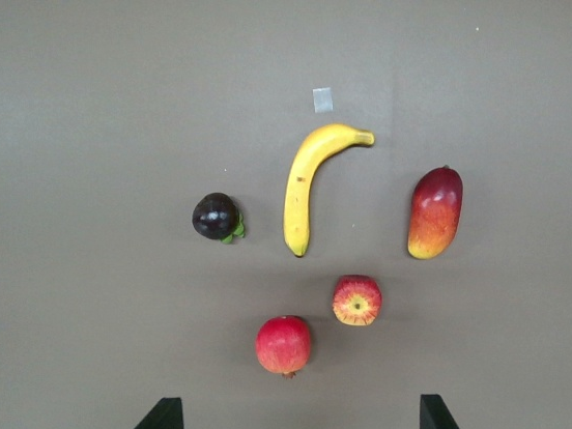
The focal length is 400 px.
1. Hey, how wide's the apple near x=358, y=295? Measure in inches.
2.5 inches
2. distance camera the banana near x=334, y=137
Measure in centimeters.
51.2 centimeters
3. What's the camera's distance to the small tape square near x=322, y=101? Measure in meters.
0.532 meters
